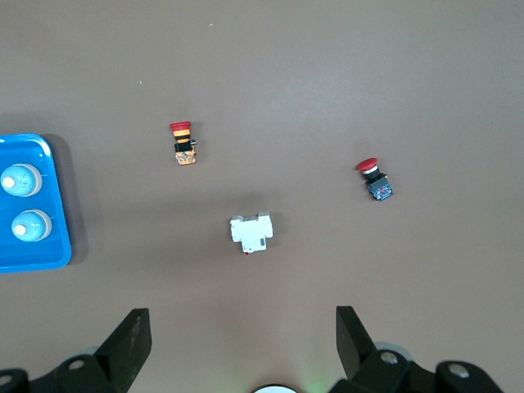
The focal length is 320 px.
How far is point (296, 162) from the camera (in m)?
0.61
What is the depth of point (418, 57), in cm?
57.4
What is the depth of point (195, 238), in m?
0.64
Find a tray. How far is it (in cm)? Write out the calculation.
Position in the image: (57, 205)
Opposite edges: (36, 134), (36, 270)
Span in pixels = 270 - 134 = 136 px
True span ~ 26.7 cm
Distance from the camera = focal length * true span / span in pixels = 320 * 26.7 / 136 = 62.8 cm
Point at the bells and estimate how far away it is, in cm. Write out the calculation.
Position in the image: (20, 180)
Opposite edges: (13, 165), (28, 195)
Span in pixels = sqrt((28 - 13)**2 + (195 - 165)**2) = 34 px
True span ~ 6.0 cm
Distance from the camera = focal length * true span / span in pixels = 320 * 6.0 / 34 = 56.5 cm
